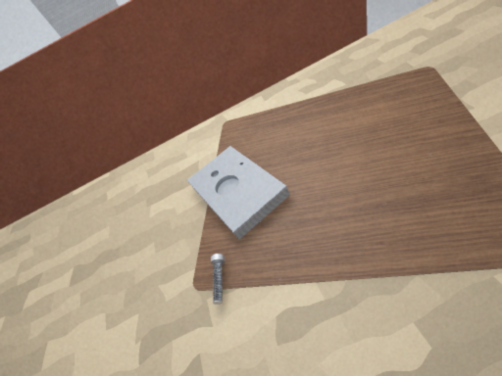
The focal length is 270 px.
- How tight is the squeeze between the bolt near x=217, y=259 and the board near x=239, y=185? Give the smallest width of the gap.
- Around 21 millimetres.
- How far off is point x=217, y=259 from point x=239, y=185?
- Around 80 millimetres.
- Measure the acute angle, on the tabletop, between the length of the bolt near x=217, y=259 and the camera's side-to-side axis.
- Around 85°.
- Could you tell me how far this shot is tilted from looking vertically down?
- Around 44°.
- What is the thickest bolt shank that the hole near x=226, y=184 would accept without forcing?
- Around 27 millimetres.
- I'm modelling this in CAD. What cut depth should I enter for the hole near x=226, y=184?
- Around 6 millimetres.
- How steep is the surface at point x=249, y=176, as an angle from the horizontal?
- Around 0°.
